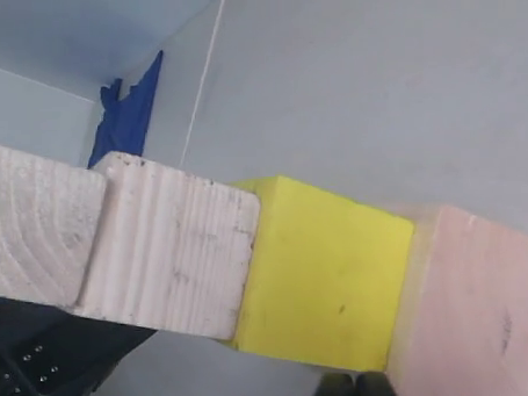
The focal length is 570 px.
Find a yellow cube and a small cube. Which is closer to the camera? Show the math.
Yellow cube: at (327, 270), depth ≈ 19.6 cm
Small cube: at (484, 296), depth ≈ 22.2 cm
Compare the depths: 19.6 < 22.2
Answer: yellow cube
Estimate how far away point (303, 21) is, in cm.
56.6
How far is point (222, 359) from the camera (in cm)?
55.1
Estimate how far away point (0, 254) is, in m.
0.148
